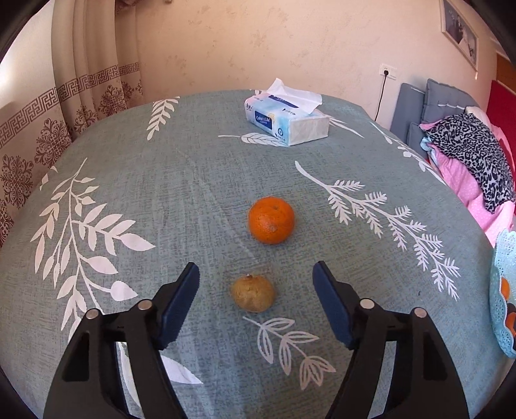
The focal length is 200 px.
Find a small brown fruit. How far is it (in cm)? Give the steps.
Location: (253, 293)
Opposite edges: (235, 304), (271, 282)
Size in pixels = sqrt((271 - 235)^2 + (304 - 282)^2) = 42 px
True size: about 2.7 cm
Depth = focal length * true size / size in pixels = 200 * 2.7 / 42 = 12.9 cm
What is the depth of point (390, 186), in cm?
23.5
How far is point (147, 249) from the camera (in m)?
0.160
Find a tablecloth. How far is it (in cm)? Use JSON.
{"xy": [193, 200], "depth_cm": 20.2}
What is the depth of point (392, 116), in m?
1.142
